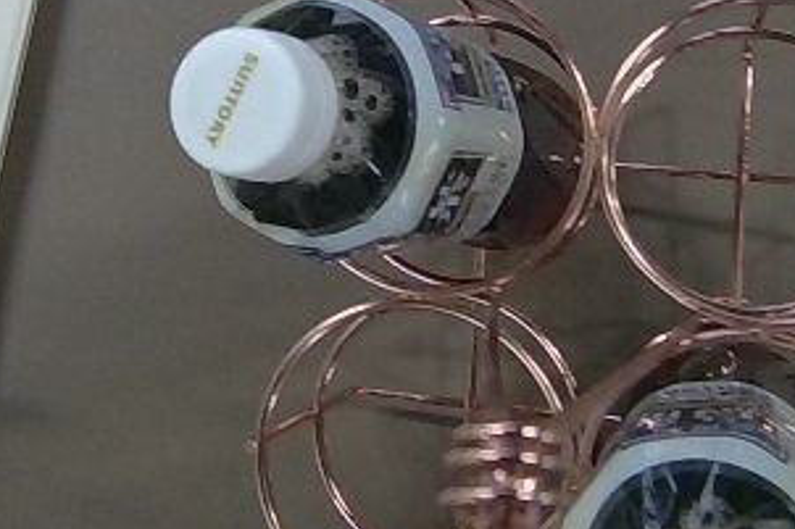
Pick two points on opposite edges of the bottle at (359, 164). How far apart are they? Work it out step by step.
True size ≈ 6.5 cm
Edges: (320, 254), (421, 25)
Apparent size = √((421 - 320)² + (254 - 25)²) = 250 px
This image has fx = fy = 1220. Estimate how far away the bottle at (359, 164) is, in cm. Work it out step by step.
Distance = focal length · true size / apparent size = 1220 · 6.5 / 250 = 31.7 cm
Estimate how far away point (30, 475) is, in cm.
46.5
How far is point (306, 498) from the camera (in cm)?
45.4
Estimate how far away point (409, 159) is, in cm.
30.7
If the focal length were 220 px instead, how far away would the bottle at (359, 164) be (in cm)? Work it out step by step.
Distance = focal length · true size / apparent size = 220 · 6.5 / 250 = 5.7 cm
